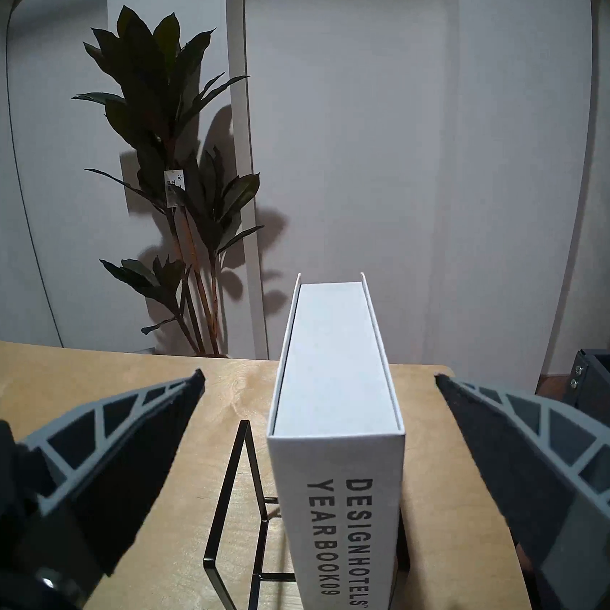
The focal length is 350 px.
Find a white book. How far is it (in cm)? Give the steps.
Location: (335, 427)
Edge pixels: (270, 460), (403, 460)
Span in pixels = 403 - 270 = 133 px
Actual span: about 4.5 cm
Distance = focal length * actual span / span in pixels = 350 * 4.5 / 133 = 11.8 cm
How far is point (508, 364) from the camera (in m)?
1.478
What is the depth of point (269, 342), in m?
1.793
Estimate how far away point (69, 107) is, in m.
1.439
